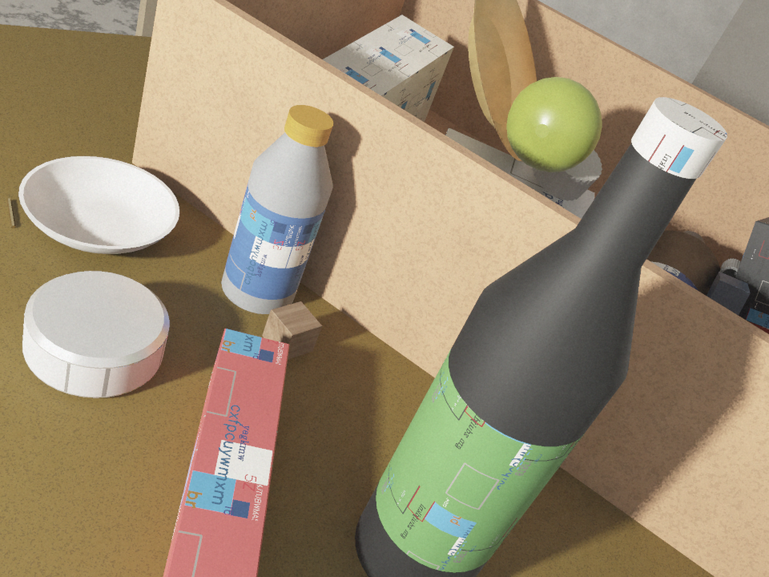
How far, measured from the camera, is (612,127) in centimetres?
84.7

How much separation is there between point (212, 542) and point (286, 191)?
9.15 inches

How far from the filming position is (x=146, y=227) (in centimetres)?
61.0

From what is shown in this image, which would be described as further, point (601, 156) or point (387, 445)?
point (601, 156)

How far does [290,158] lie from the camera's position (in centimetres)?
51.8

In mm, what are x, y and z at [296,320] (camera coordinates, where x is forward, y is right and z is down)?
(555, -62, 23)

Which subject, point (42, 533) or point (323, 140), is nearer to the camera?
point (42, 533)

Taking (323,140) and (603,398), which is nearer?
(603,398)

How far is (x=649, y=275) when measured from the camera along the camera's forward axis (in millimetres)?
478

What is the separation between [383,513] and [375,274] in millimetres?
205

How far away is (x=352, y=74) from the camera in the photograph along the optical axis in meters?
0.71

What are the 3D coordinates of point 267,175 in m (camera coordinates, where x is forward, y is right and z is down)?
(0.524, -0.077, -0.075)

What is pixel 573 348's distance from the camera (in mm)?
332

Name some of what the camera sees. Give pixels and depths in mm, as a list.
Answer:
- cube (293,328): 547 mm
- can (94,333): 475 mm

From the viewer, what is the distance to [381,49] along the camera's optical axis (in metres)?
0.75

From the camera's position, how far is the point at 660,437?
1.701 feet

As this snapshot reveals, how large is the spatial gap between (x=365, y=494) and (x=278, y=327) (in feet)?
0.43

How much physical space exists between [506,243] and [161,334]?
0.23 meters
